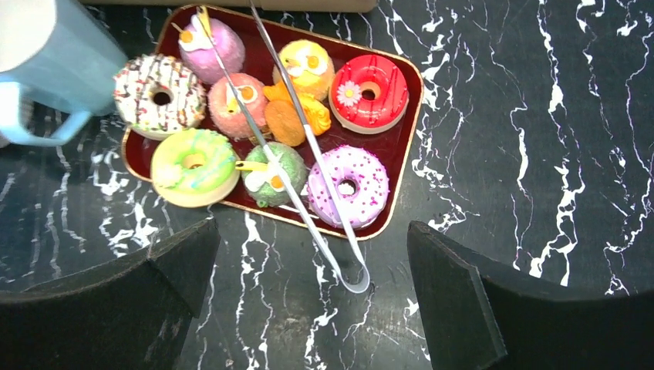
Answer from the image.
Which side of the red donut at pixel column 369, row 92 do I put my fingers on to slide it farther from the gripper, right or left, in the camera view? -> left
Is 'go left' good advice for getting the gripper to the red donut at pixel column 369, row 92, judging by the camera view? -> no
